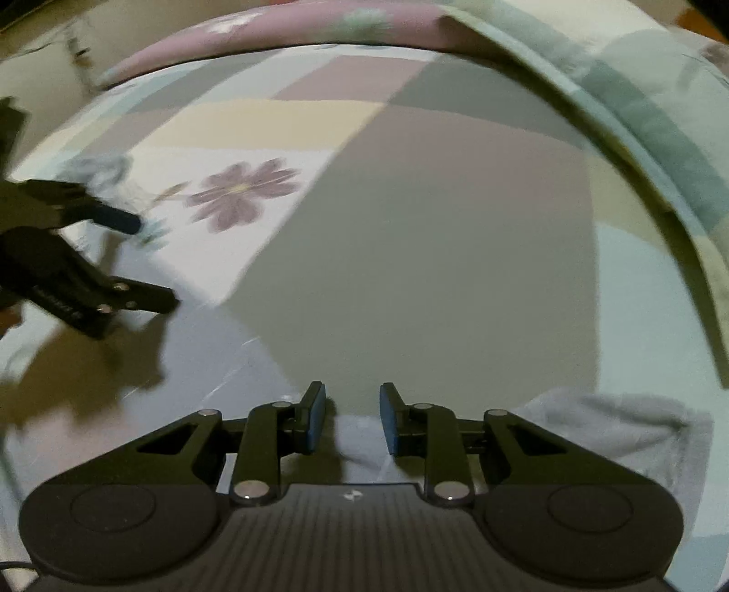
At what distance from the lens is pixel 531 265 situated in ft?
0.692

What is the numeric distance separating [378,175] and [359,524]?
0.900ft

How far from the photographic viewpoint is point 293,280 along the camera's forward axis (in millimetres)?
221

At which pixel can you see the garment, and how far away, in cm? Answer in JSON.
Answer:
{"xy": [219, 364], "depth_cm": 19.2}

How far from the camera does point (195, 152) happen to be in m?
0.345

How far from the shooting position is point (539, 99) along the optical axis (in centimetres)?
35.8

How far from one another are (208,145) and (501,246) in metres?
0.345

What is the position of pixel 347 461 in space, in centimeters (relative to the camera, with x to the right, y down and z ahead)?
(-0.4, 7.0, 14.8)

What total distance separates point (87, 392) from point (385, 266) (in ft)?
0.772

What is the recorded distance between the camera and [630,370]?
0.533 ft

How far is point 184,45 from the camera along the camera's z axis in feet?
2.141

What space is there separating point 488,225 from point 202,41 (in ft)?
3.052

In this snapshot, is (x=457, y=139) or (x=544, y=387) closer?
(x=544, y=387)

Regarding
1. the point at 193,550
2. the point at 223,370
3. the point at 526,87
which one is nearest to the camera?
the point at 193,550

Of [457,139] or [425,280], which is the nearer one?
[425,280]

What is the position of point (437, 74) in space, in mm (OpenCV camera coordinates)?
(124, -362, 415)

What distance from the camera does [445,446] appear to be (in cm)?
7.3

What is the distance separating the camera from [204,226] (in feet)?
0.871
